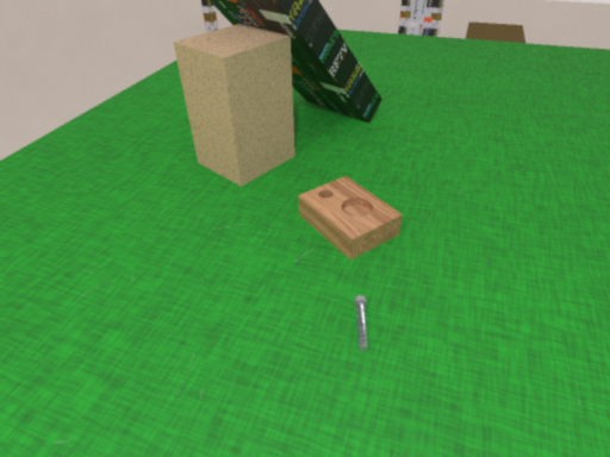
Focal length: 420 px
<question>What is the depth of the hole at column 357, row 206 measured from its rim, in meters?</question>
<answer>~0.007 metres</answer>
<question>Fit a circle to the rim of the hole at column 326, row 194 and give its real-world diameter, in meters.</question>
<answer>~0.011 metres</answer>
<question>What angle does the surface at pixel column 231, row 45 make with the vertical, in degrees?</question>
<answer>~90 deg</answer>
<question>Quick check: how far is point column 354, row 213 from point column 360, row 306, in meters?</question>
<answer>~0.084 metres</answer>
